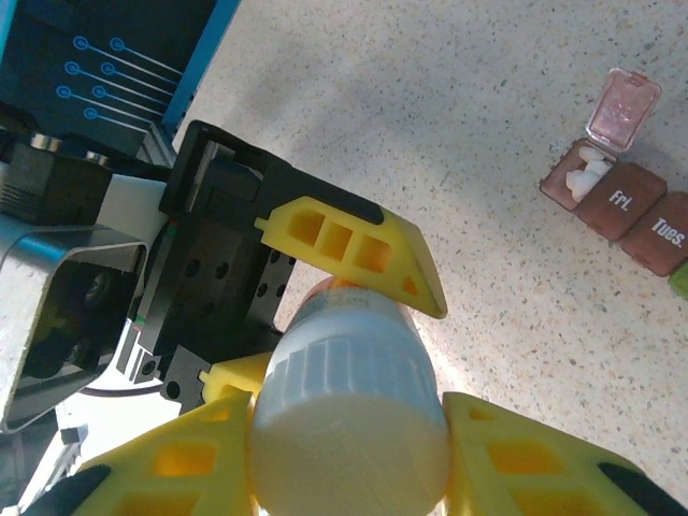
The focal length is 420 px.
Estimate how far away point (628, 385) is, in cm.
23.5
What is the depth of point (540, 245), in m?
0.27
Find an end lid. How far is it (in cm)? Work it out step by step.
Location: (629, 96)
Opposite edges: (600, 97), (643, 121)
Size in pixels = √((643 − 600)² + (121 − 97)²) = 49 px
Real size ≈ 2.5 cm
Distance from the camera = focal length × real size ÷ size in pixels = 420 × 2.5 ÷ 49 = 21.4 cm
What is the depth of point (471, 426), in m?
0.07
